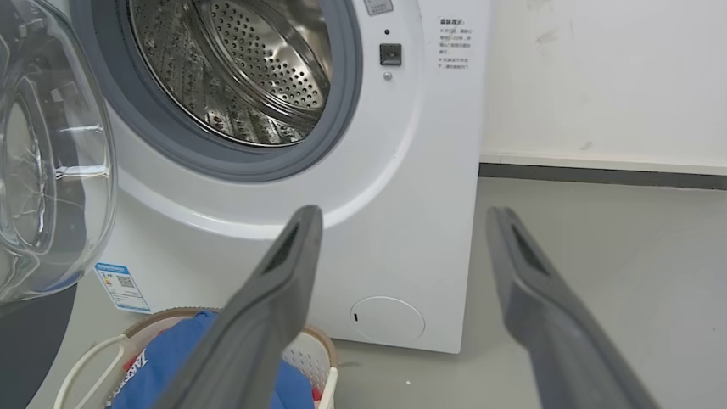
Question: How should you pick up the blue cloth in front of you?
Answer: Pinch a fold and lift gently

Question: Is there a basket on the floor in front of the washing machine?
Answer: Yes, a basket sits on the floor in front of the washing machine.

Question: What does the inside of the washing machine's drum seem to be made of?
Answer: Shiny perforated metal

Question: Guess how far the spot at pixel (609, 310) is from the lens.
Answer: ~0.714 m.

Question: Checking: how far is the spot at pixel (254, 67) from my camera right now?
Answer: ~0.857 m.

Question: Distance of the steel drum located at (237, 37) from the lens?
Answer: ~0.829 m.

